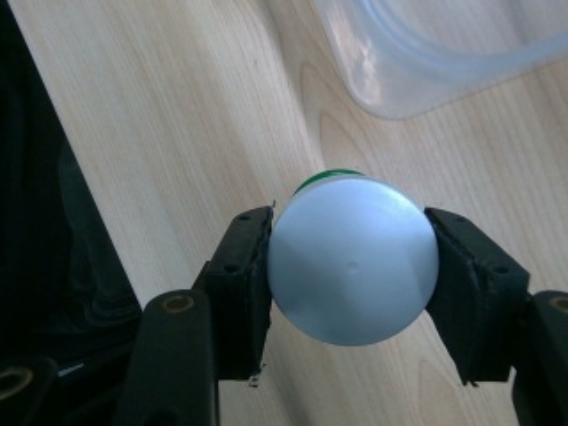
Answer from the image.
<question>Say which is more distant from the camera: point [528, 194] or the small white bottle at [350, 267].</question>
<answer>point [528, 194]</answer>
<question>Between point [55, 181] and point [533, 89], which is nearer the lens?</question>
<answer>point [533, 89]</answer>
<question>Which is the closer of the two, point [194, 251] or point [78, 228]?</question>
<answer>point [194, 251]</answer>
